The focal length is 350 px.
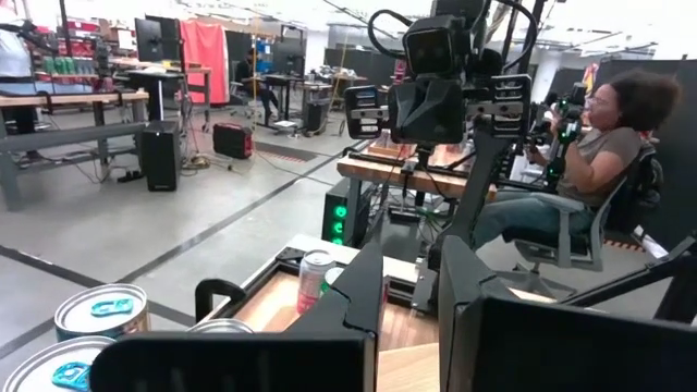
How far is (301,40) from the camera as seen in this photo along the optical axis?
5.26 metres

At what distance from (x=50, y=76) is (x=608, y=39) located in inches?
226.00

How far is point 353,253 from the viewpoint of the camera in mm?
912

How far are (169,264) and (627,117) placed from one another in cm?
263.5

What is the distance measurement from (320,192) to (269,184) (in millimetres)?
550

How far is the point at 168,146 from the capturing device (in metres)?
3.18

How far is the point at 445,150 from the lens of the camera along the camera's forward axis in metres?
2.01

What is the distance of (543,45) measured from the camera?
4570 millimetres

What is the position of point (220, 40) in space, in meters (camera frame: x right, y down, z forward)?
(-1.897, -2.305, 5.114)

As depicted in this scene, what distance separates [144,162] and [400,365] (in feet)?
11.23

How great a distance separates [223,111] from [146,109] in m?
1.91

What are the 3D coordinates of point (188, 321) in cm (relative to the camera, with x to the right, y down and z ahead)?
(-82.3, 62.5, 178.5)

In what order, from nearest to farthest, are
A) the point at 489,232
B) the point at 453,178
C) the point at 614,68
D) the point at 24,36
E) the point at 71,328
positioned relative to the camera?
the point at 71,328 → the point at 453,178 → the point at 489,232 → the point at 24,36 → the point at 614,68

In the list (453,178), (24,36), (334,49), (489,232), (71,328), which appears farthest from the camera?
(334,49)

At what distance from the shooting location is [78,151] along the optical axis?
3.25 m

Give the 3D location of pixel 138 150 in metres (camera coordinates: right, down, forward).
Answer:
(-1.993, -0.452, 3.298)

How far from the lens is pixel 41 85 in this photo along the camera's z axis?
2.69m

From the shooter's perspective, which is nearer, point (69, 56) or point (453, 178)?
point (453, 178)

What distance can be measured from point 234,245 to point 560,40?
462.4 cm

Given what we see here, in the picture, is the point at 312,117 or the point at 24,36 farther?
the point at 312,117

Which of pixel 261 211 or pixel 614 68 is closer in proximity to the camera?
pixel 261 211

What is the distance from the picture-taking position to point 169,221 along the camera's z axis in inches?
107.54

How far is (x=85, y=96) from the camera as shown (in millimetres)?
2797
